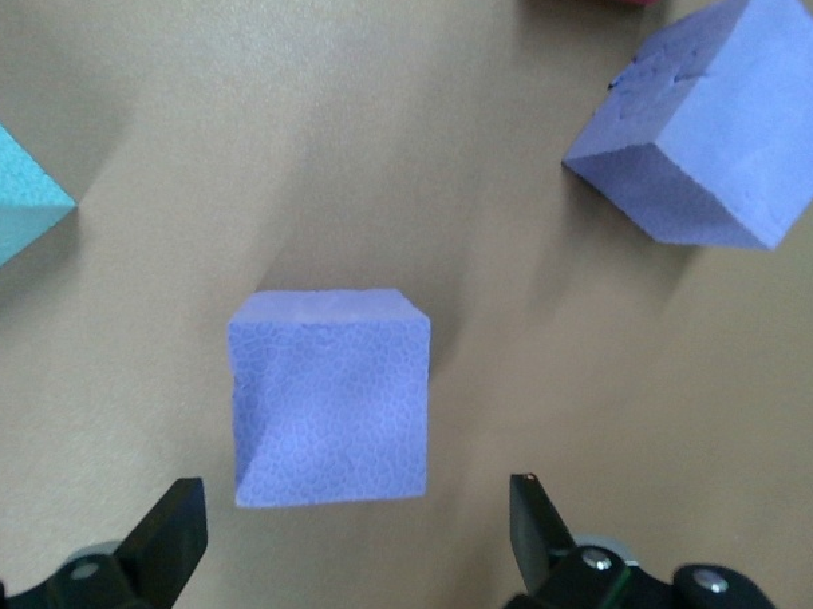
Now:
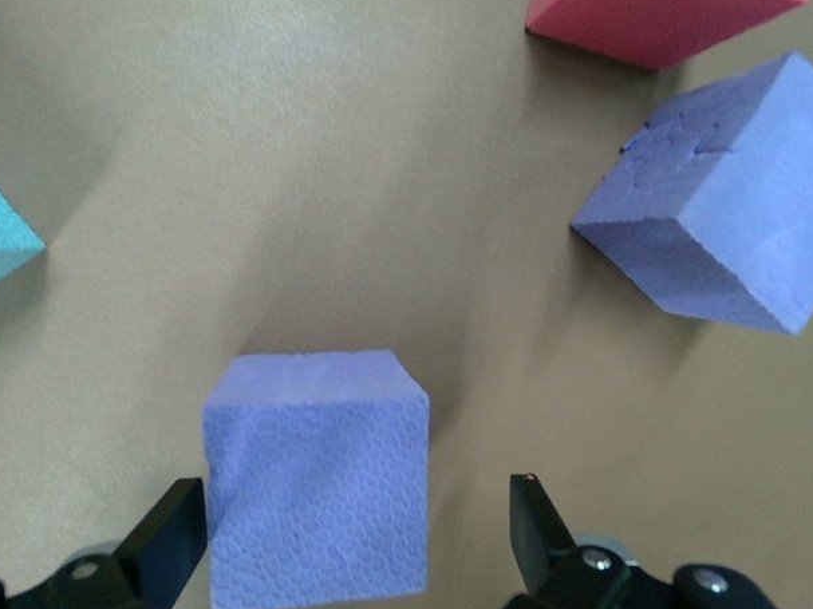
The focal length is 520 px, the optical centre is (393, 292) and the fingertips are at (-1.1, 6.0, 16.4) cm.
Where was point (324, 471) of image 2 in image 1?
[335, 383]
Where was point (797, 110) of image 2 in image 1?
[770, 31]
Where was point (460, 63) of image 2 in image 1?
[449, 9]
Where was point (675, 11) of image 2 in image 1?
out of view
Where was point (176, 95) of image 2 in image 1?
[183, 56]
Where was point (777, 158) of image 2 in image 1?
[751, 80]
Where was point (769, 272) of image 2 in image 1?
[746, 190]
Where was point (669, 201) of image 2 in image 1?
[649, 127]
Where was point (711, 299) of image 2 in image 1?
[695, 221]
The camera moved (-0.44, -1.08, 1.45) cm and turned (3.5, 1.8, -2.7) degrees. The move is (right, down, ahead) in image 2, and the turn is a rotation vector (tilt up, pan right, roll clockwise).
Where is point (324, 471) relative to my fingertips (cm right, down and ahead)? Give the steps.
In image 1: (335, 383)
Lens distortion: small
Corrected for the turn = (335, 383) rotated by (-3.5, -1.8, 2.7) degrees = (313, 413)
Parallax in y = 413 - 471 = -58 px
Pixels from centre = 413 - 292 = 121 px
Depth = (focal length * move down - pixels from centre * move ahead) / parallax = (520 * (-1.08) - 121 * 1.45) / (-58) = (-561.6 - 175.45) / (-58) = -737.05 / (-58) = 12.7 cm
Right of the camera = (x - centre x) * depth / focal length = (324 - 393) * 12.7 / 520 = -1.7 cm
Down from the camera = (y - centre y) * depth / focal length = (471 - 292) * 12.7 / 520 = 4.4 cm
From the fingertips = (right, down, depth) - fingertips = (-1.7, 4.4, 12.7) - (-1.1, 6.0, 16.4) = (-0.6, -1.6, -3.7) cm
Between the fingers? no
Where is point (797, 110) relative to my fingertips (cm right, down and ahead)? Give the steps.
In image 1: (770, 31)
Lens distortion: small
Corrected for the turn = (770, 31) rotated by (-3.5, -1.8, 2.7) degrees = (747, 91)
Parallax in x = 747 - 797 = -50 px
Pixels from centre = 747 - 393 = 354 px
Depth = (focal length * move right - pixels from centre * move ahead) / parallax = (520 * (-0.44) - 354 * 1.45) / (-50) = (-228.8 - 513.3) / (-50) = -742.1 / (-50) = 14.8 cm
Right of the camera: about 11.7 cm
Down from the camera: about -5.3 cm
From the fingertips = (right, down, depth) - fingertips = (11.7, -5.3, 14.8) - (-1.1, 6.0, 16.4) = (12.8, -11.3, -1.6) cm
Between the fingers? no
